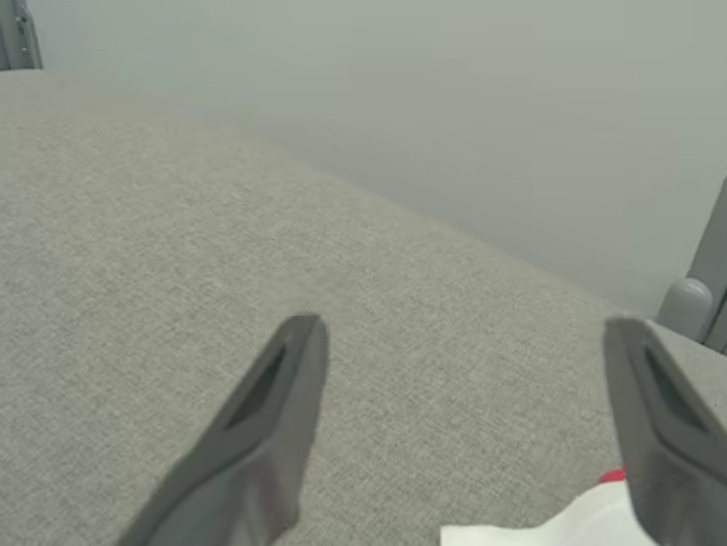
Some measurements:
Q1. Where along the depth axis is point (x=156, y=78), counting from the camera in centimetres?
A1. 92.0 cm

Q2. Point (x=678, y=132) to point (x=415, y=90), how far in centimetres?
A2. 25.6 cm

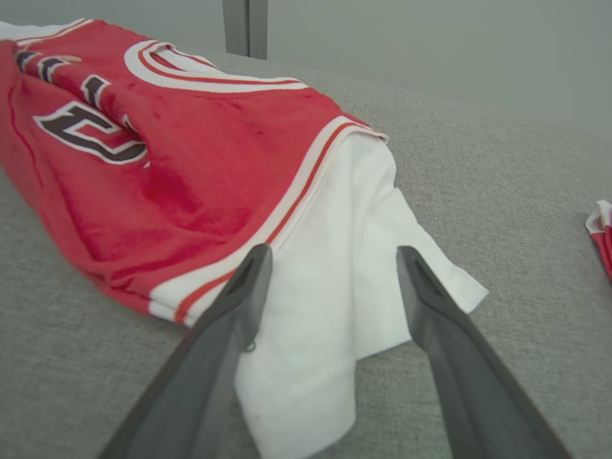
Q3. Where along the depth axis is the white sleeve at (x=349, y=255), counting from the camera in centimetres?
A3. 12.3 cm

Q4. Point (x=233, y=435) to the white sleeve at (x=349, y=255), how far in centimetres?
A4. 7.1 cm

